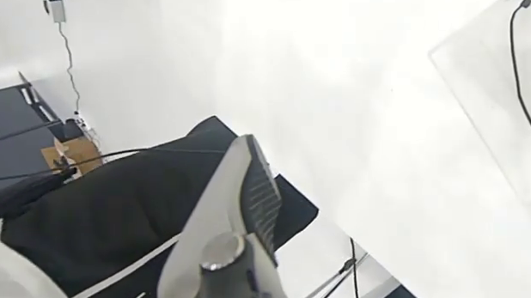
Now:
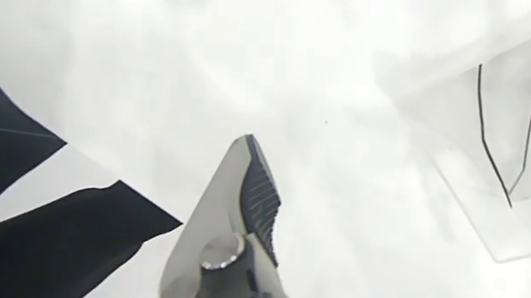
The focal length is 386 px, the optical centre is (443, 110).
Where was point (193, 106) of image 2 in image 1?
[296, 82]
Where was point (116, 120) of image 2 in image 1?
[247, 98]
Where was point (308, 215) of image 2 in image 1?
[380, 177]
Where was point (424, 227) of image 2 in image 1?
[473, 186]
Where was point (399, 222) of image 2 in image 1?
[452, 182]
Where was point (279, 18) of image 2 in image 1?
[352, 0]
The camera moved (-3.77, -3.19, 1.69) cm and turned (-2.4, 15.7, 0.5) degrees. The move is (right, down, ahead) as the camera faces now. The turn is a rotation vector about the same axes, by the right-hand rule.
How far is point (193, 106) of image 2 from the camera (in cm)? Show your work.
In image 1: (296, 82)
Lens distortion: small
With the camera's turn undone = (296, 82) rotated by (2.4, -15.7, -0.5) degrees = (155, 62)
Parallax in y = 62 - 106 = -44 px
Pixels from centre = 62 - 110 = -48 px
Depth = (focal length * move down - pixels from centre * move ahead) / parallax = (386 * (-3.19) - (-48) * 1.69) / (-44) = (-1231.34 - (-81.12)) / (-44) = -1150.22 / (-44) = 26.1 cm
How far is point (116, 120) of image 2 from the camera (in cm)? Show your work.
In image 1: (247, 98)
Lens distortion: small
With the camera's turn undone = (247, 98) rotated by (2.4, -15.7, -0.5) degrees = (87, 80)
Parallax in y = 80 - 120 = -40 px
Pixels from centre = 80 - 110 = -30 px
Depth = (focal length * move down - pixels from centre * move ahead) / parallax = (386 * (-3.19) - (-30) * 1.69) / (-40) = (-1231.34 - (-50.7)) / (-40) = -1180.64 / (-40) = 29.5 cm
